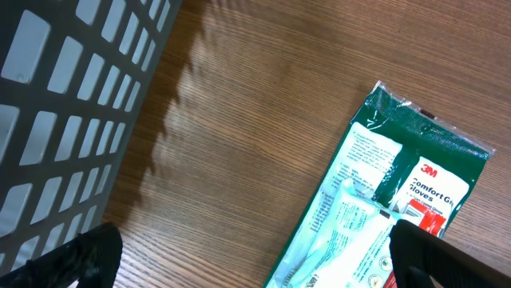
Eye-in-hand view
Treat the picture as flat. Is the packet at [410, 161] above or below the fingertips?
In the picture, the packet at [410, 161] is above the fingertips.
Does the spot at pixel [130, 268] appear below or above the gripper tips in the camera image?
The spot at pixel [130, 268] appears below the gripper tips in the camera image.
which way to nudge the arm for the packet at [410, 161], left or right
Confirmed: right.
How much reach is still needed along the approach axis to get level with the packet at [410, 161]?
Approx. 14.9 centimeters.
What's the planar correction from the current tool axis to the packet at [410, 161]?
It's 15.2 centimeters right and 5.3 centimeters down.
